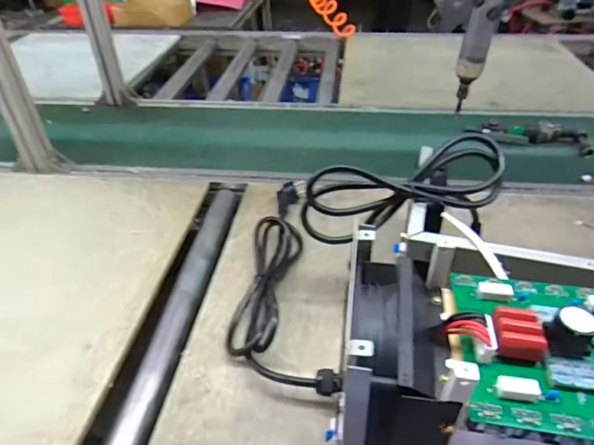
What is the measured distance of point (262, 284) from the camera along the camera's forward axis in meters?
0.60

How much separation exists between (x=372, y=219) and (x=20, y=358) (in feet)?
1.50

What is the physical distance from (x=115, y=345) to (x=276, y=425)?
23.1 centimetres

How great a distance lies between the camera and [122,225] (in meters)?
0.74

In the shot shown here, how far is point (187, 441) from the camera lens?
46.2 cm

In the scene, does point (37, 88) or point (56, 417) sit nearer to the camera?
point (56, 417)

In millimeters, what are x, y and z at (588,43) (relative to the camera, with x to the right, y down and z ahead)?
(1067, -655, 1639)

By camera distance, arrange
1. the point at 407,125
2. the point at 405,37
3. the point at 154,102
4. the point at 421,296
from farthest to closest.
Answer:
the point at 405,37, the point at 154,102, the point at 407,125, the point at 421,296

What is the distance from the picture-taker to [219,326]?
578mm

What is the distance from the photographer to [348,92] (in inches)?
48.12

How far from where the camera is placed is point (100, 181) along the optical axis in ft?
2.85

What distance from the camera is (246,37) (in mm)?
1717

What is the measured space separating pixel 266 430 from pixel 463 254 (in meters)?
0.27

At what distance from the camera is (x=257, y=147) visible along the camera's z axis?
101.1 cm

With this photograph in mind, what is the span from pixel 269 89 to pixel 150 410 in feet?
3.30

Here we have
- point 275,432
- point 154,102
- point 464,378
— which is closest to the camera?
point 464,378

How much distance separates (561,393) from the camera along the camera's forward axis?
0.28 metres

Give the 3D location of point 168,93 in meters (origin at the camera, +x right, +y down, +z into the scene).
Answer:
(-0.372, -0.374, 1.315)

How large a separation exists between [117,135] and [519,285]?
37.79 inches

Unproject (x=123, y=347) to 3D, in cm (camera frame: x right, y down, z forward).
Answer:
(-21.4, 15.4, 56.0)

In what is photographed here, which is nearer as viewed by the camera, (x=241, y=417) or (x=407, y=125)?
(x=241, y=417)

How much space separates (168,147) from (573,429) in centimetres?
94.0

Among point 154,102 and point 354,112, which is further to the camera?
point 154,102
